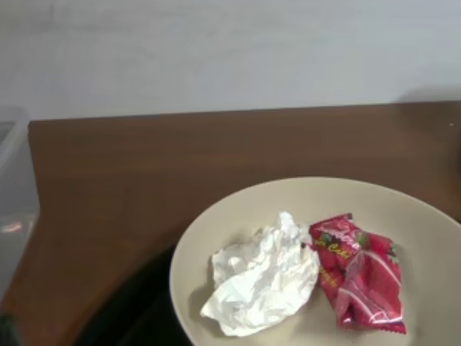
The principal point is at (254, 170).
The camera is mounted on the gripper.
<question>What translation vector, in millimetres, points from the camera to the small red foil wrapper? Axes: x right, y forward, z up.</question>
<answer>70, 302, -65</answer>
